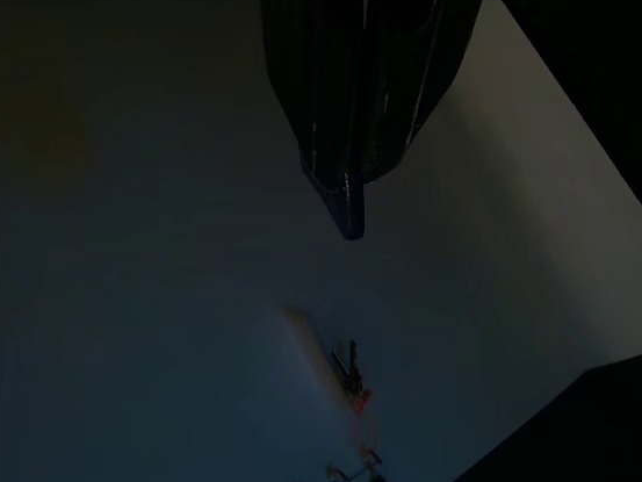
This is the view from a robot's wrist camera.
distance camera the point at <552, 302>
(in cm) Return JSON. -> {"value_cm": 84.4}
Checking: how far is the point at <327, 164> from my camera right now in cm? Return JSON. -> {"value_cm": 8.5}
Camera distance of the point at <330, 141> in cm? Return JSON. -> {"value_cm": 8.1}
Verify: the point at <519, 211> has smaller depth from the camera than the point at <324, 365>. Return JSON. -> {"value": false}
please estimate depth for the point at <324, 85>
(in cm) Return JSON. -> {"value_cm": 7.3}
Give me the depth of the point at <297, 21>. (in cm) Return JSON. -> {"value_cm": 6.9}
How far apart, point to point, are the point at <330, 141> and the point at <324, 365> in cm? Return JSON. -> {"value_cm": 38.6}
